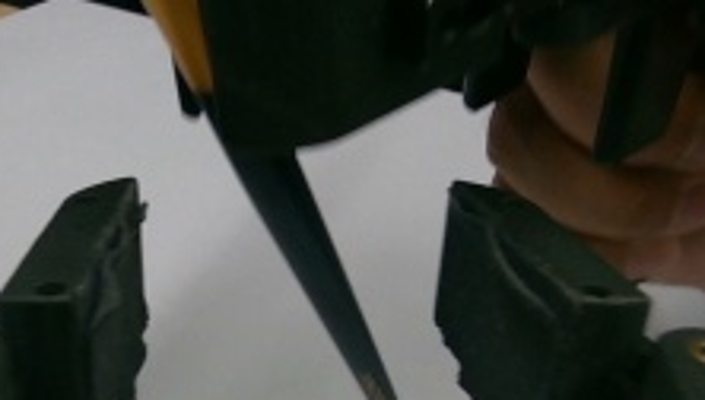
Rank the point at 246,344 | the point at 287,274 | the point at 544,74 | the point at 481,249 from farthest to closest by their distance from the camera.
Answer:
the point at 287,274 → the point at 246,344 → the point at 544,74 → the point at 481,249

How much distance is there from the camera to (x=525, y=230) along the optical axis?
9.5 cm

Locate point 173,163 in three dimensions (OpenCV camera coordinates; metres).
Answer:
(-0.092, -0.018, 0.344)

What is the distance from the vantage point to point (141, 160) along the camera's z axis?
0.340 meters

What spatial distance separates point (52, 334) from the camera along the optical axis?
72 millimetres

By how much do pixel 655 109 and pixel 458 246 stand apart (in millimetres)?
44

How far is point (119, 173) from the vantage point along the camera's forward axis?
326 millimetres

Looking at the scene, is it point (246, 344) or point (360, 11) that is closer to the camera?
point (360, 11)

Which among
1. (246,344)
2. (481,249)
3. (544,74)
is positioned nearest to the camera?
(481,249)

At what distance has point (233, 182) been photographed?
13.35 inches

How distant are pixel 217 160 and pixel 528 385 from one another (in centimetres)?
28.7

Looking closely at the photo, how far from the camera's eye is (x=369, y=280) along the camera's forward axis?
292mm

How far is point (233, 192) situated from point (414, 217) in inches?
3.50

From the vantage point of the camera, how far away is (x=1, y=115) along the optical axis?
1.161 ft

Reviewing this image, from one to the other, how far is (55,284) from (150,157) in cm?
28.2

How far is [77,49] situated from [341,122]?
0.426 metres

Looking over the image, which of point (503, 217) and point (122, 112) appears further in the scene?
point (122, 112)

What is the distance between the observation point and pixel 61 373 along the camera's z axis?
0.073m

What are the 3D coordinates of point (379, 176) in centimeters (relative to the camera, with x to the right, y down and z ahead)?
(1.3, -1.2, 37.6)

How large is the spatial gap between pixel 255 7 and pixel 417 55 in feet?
0.074

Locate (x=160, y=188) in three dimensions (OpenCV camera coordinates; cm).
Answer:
(-9.2, -0.5, 32.2)

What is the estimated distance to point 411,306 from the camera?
0.923 feet

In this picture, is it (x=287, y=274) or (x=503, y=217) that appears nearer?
(x=503, y=217)
